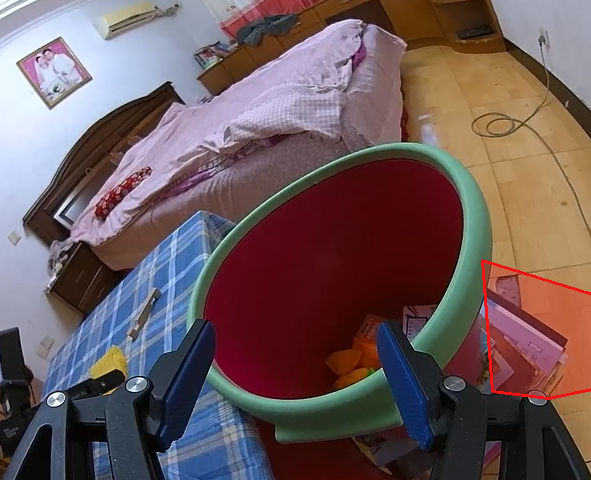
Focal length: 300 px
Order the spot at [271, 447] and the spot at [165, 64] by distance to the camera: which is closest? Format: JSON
{"value": "spot at [271, 447]"}
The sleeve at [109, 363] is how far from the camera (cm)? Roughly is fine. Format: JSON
{"value_cm": 30}
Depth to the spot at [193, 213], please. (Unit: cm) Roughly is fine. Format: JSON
{"value_cm": 107}
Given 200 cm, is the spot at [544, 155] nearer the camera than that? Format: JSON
{"value": true}
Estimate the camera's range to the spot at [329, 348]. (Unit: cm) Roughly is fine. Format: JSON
{"value_cm": 38}
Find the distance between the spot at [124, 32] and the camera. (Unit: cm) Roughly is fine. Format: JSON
{"value_cm": 232}
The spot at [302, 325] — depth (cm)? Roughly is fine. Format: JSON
{"value_cm": 35}
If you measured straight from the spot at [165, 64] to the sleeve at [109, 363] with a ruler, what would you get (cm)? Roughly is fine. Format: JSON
{"value_cm": 356}
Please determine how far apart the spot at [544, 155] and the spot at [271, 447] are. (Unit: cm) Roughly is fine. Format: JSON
{"value_cm": 121}
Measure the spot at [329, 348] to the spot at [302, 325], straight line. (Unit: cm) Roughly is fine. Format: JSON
{"value_cm": 6}
